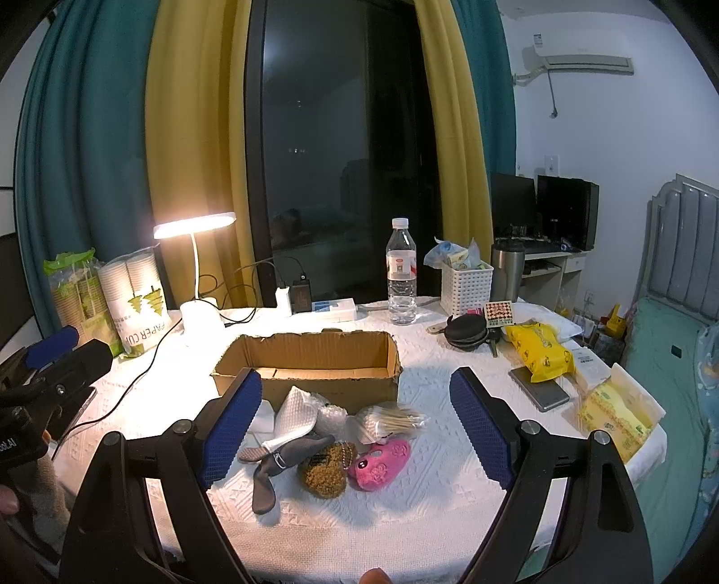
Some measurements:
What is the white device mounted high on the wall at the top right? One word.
Air-conditioner
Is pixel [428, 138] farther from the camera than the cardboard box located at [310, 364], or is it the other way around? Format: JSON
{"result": "pixel [428, 138]"}
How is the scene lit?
It is lit by indoor light, with a bright lamp glowing on the left and darkness outside the window.
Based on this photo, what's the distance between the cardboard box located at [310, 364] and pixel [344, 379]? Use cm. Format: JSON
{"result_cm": 14.8}
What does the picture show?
Black gripper arms with blue pads reach toward a cluttered, white-covered table by a dark window, with an open box and small items on it.
